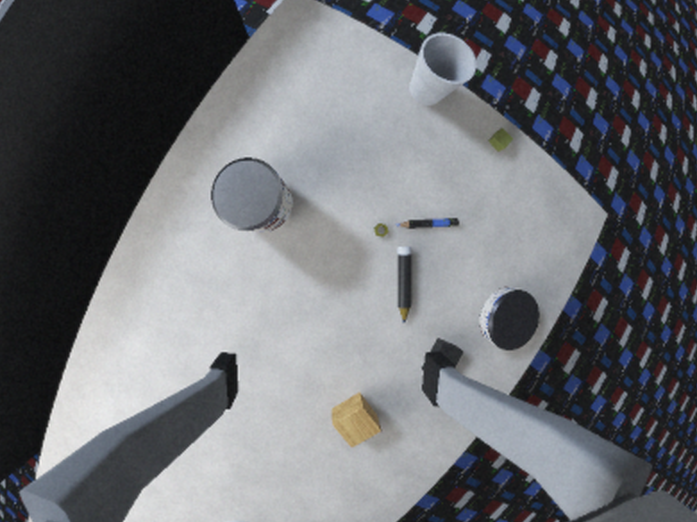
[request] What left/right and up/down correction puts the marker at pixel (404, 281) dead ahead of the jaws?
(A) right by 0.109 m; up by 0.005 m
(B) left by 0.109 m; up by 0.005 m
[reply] A
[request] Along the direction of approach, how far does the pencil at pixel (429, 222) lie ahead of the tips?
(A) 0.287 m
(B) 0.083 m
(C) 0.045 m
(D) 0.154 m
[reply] A
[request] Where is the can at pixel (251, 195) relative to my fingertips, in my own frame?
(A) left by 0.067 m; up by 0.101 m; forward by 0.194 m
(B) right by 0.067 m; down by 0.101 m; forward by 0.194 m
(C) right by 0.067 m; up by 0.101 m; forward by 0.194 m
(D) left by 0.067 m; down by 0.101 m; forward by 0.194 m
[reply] A
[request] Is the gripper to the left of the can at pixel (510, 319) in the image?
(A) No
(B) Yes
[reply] B
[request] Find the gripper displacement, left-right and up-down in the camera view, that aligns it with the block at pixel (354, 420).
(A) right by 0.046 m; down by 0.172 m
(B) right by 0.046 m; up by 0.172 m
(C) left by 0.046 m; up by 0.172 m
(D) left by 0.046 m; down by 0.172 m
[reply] A
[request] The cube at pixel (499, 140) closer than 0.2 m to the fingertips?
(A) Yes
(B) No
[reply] B
